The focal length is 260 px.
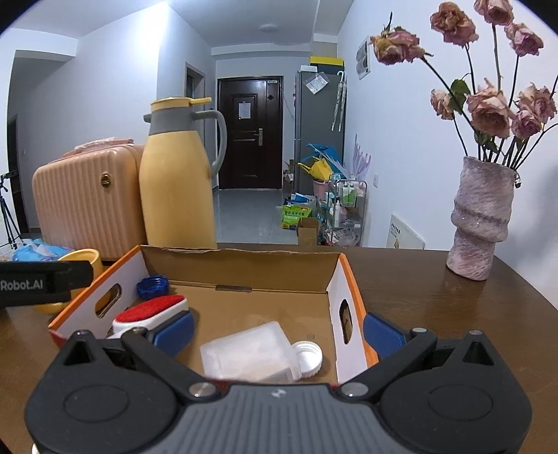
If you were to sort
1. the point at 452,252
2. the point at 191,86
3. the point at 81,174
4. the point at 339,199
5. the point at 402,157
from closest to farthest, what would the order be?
the point at 81,174 < the point at 452,252 < the point at 402,157 < the point at 339,199 < the point at 191,86

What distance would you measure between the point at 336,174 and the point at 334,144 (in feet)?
2.486

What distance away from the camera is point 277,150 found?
431.0 cm

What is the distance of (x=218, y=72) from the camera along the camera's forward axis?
147.53 inches

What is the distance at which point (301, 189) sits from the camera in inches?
118.85

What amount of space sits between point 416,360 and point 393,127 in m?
1.613

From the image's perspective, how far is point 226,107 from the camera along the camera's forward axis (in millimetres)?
4048

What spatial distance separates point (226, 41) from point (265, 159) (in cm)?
228.0

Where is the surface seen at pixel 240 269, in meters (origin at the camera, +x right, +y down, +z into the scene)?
(-0.060, 0.027, 0.394)

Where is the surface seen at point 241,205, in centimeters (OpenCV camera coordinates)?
(-56.8, -69.0, 381.6)

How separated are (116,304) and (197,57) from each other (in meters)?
4.072

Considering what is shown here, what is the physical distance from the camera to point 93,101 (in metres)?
2.045

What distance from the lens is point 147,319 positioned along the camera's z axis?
23.4cm

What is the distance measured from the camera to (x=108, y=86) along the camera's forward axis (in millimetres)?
1989

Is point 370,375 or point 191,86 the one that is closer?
point 370,375

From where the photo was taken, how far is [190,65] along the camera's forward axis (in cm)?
271.0

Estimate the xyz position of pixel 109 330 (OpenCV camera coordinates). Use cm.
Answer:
(-23.6, 10.8, 29.1)

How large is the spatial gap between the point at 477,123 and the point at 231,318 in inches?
17.28

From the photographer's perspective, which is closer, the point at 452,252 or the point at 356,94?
the point at 452,252

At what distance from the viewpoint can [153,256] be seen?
393 mm

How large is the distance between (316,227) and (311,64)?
202.6 centimetres

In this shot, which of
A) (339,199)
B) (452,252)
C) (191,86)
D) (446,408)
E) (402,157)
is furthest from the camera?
(191,86)

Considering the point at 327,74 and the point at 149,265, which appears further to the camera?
the point at 327,74
